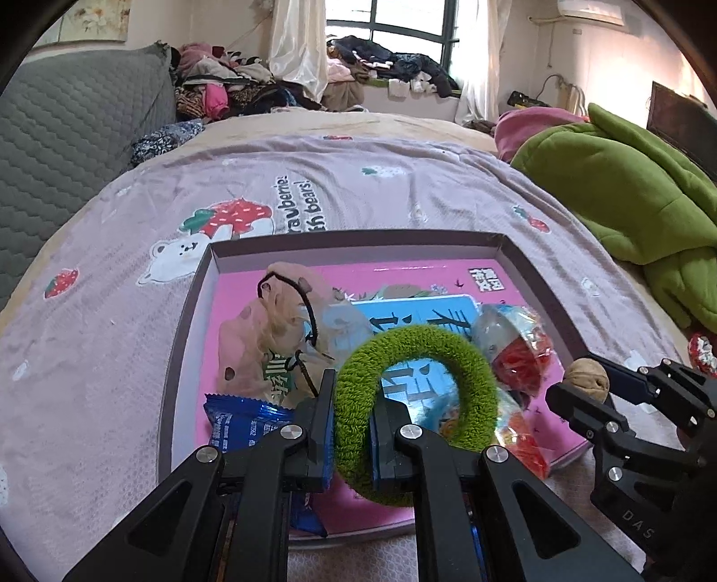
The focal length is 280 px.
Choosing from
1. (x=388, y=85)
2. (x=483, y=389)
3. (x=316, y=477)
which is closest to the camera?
(x=316, y=477)

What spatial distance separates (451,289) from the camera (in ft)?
0.783

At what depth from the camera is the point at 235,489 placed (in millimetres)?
61

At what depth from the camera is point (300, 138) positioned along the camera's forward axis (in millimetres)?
541

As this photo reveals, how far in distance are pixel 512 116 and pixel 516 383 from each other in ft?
2.275

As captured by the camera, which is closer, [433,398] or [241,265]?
[433,398]

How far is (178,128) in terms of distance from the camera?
743mm

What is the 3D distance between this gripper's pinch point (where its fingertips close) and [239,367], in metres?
0.061

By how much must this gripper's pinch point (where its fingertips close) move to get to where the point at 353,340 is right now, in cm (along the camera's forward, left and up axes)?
(0.4, 0.0, 1.9)

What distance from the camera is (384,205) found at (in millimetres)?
344

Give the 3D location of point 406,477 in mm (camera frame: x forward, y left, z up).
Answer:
(66, -14, -47)

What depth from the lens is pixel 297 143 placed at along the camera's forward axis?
511 millimetres

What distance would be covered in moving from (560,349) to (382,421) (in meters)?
0.200

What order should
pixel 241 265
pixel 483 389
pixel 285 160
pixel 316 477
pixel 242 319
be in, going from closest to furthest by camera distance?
pixel 316 477
pixel 483 389
pixel 242 319
pixel 241 265
pixel 285 160

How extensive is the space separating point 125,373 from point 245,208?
0.245 m

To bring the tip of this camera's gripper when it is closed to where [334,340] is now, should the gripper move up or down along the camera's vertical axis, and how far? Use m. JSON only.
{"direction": "up", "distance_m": 0.019}

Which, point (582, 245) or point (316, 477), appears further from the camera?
point (582, 245)

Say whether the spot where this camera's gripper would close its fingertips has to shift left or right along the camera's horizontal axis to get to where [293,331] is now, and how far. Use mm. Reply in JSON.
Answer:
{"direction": "left", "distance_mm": 30}

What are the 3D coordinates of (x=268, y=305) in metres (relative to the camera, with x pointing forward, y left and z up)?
(0.139, 0.044, 0.001)

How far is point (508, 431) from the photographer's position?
106 millimetres

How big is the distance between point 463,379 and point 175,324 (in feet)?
0.703

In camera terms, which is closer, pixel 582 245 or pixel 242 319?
pixel 242 319

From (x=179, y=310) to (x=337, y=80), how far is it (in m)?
2.352

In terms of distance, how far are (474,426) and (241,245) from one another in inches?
8.81

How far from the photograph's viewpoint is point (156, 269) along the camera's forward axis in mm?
236

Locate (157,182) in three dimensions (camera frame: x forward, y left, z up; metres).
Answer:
(0.389, 0.374, 0.236)

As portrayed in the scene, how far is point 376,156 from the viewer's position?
47.0 cm
